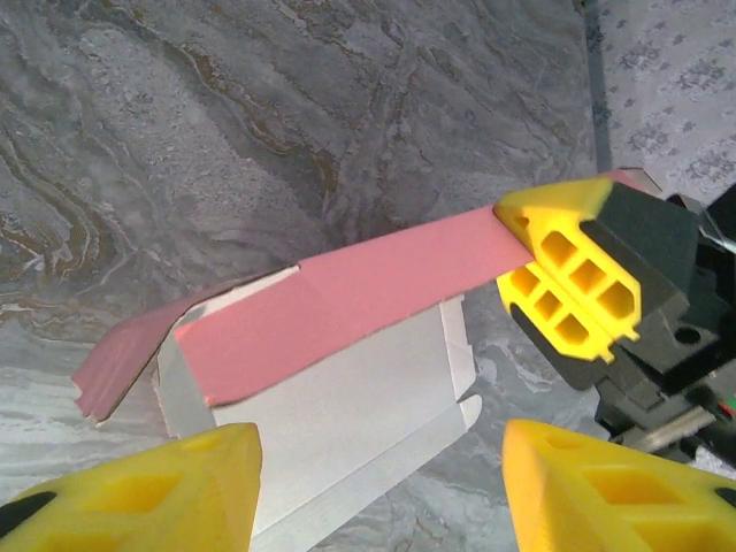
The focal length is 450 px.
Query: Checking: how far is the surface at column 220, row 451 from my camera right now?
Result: Depth: 76 millimeters.
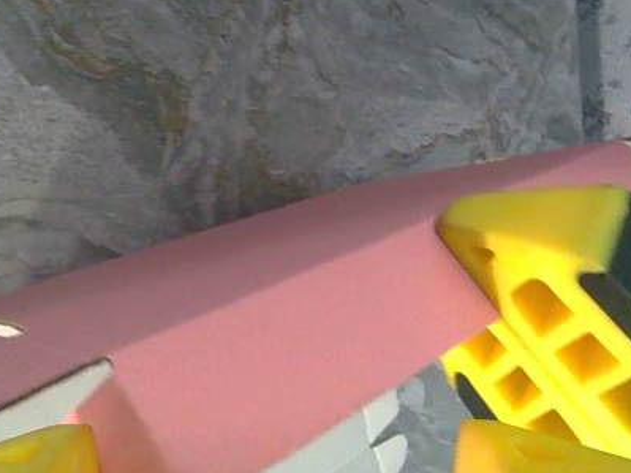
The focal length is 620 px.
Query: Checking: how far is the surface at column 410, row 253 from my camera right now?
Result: Depth: 136 millimeters.
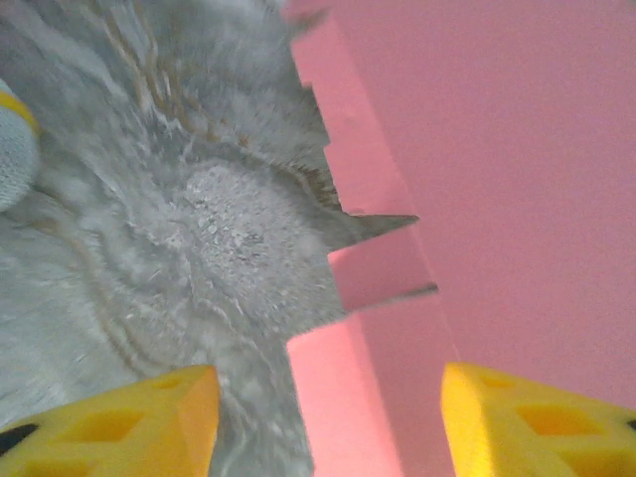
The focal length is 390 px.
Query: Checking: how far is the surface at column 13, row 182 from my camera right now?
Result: Depth: 134 millimeters.
